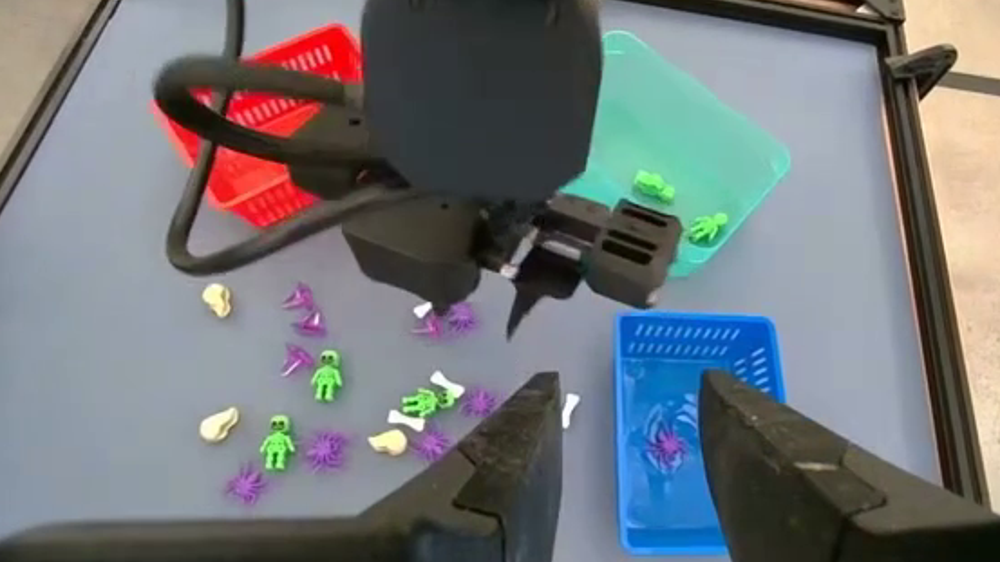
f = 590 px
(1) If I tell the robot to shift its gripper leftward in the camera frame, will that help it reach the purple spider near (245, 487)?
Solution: yes
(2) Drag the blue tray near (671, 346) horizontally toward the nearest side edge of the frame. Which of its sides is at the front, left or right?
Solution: right
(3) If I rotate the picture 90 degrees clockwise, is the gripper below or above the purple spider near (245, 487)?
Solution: below
